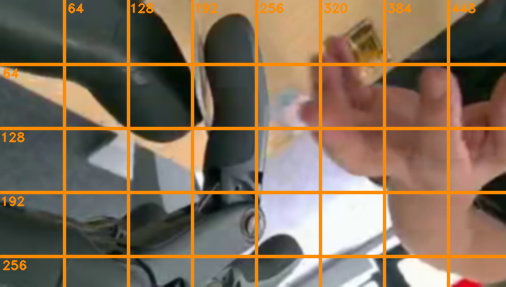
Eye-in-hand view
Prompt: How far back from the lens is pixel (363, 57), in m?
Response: 0.55

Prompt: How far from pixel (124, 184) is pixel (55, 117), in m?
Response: 0.45

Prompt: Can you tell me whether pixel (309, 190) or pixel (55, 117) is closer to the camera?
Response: pixel (55, 117)

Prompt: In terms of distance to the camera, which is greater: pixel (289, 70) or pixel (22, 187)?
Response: pixel (22, 187)

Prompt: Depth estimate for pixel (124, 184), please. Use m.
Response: 1.75

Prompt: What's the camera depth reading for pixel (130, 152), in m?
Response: 1.58

